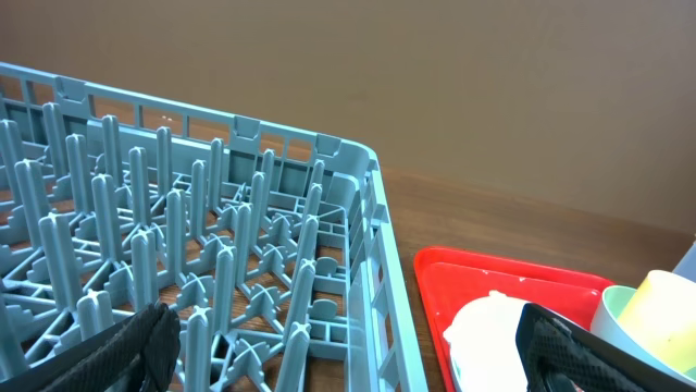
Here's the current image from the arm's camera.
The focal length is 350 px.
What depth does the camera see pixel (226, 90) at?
57.2 centimeters
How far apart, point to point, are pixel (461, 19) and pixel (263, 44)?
29.7 centimeters
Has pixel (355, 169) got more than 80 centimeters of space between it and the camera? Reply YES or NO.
NO
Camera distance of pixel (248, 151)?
40.8 centimeters
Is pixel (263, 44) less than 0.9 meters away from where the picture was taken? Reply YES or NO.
YES
